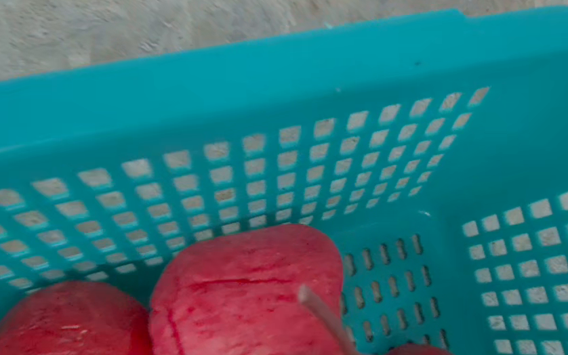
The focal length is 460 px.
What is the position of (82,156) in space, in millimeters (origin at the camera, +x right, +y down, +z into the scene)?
(-49, -4, 124)

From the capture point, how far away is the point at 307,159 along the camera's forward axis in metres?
0.154

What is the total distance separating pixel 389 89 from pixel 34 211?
10.4cm

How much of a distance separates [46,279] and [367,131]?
4.95 inches

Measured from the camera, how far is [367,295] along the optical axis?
21.1cm

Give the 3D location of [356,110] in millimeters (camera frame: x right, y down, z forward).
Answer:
(22, -18, 137)

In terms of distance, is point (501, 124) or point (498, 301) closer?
point (501, 124)

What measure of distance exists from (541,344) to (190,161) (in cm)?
16.2

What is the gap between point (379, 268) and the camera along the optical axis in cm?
21.5

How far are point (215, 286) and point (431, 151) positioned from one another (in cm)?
9.5

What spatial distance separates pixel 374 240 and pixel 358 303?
0.030m

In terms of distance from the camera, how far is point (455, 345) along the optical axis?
209 millimetres

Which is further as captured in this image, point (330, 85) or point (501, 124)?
point (501, 124)

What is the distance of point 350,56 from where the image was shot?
0.128 meters

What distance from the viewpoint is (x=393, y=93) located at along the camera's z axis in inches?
5.29

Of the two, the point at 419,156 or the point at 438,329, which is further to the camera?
the point at 438,329

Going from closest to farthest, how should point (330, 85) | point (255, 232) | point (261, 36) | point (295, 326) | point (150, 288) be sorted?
point (330, 85) < point (295, 326) < point (255, 232) < point (150, 288) < point (261, 36)

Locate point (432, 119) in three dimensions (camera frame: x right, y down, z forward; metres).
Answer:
(0.052, -0.018, 0.155)

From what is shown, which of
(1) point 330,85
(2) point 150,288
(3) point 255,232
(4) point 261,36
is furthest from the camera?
(4) point 261,36

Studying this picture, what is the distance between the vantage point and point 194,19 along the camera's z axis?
0.242 meters

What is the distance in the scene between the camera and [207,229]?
17.9 cm

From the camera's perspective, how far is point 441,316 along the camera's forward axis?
0.694 feet

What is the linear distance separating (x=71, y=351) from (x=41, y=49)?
5.34 inches
